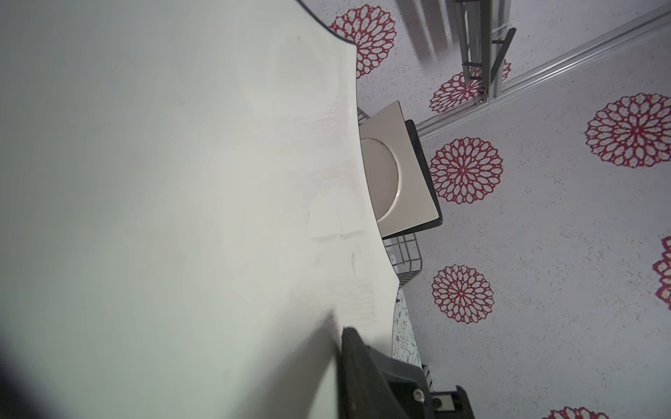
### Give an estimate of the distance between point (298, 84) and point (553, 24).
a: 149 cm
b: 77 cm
b

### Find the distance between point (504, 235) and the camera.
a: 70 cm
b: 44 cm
a

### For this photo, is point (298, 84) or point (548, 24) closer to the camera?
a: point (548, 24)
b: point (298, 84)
b

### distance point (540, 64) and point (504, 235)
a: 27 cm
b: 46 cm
b

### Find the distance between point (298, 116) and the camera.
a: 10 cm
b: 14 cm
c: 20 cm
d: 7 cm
a

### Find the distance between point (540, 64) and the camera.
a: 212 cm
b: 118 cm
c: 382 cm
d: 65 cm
d

